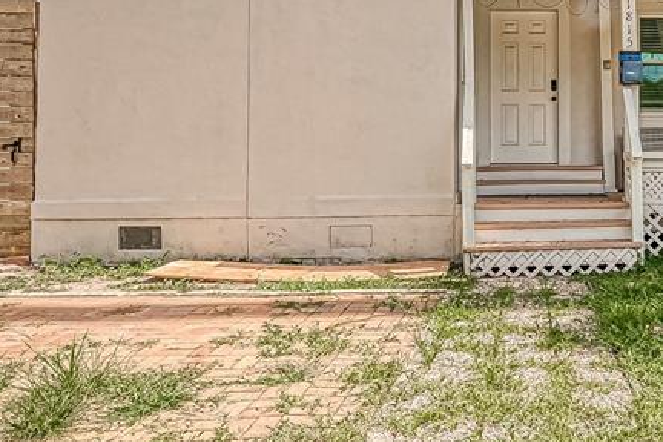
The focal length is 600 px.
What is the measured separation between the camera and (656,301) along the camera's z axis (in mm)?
4421

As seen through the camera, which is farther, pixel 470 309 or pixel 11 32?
pixel 11 32

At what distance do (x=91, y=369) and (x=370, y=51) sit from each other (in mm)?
3997

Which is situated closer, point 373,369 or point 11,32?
point 373,369

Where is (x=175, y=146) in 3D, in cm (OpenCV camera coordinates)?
(-156, -87, 731)

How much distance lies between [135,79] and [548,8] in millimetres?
5092

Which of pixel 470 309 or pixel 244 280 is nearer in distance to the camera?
pixel 470 309

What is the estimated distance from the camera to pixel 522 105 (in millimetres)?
7768

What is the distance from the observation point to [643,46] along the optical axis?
7.33 m

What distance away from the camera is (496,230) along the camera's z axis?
6064 millimetres

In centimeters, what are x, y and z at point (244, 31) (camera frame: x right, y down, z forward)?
(-88, -212, 699)

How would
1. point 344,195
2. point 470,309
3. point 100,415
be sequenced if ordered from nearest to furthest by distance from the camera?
point 100,415 < point 470,309 < point 344,195

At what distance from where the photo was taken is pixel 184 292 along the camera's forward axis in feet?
20.4

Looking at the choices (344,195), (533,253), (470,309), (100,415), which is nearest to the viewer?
(100,415)

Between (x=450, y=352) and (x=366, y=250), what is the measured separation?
297 centimetres

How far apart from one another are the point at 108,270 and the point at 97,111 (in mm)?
1733

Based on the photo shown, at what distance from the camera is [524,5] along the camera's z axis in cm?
761

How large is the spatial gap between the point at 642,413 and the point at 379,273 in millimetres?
3583

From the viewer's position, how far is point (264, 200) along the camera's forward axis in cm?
714

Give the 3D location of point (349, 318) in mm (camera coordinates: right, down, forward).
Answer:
(208, 732, 5051)

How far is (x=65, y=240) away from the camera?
25.2 feet

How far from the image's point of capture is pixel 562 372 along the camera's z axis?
346 centimetres

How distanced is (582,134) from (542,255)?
8.66 feet
